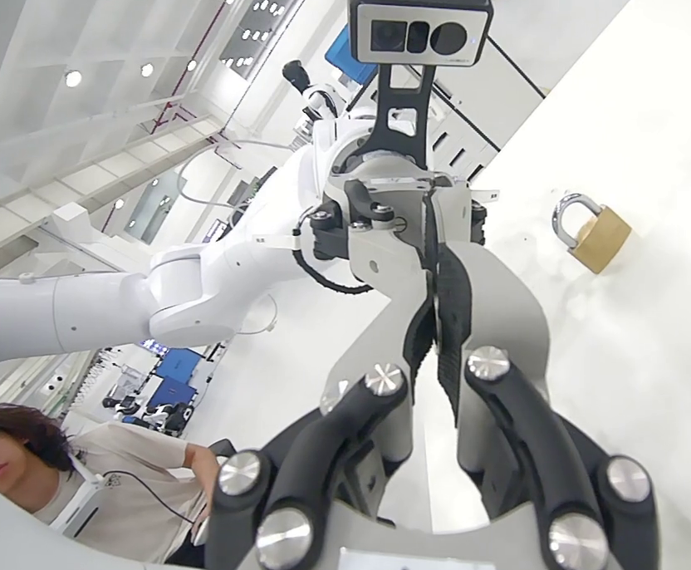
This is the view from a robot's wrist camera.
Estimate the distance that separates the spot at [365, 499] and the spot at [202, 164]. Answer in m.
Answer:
about 6.24m
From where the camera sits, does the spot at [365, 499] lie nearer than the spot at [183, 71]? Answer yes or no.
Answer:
yes
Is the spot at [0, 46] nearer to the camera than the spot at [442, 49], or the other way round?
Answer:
the spot at [442, 49]
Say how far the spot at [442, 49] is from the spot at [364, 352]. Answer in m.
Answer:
about 0.16m
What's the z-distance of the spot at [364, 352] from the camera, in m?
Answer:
about 0.10m
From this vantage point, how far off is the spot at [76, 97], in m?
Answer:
about 4.55m
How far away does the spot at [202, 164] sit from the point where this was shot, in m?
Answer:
about 5.76m
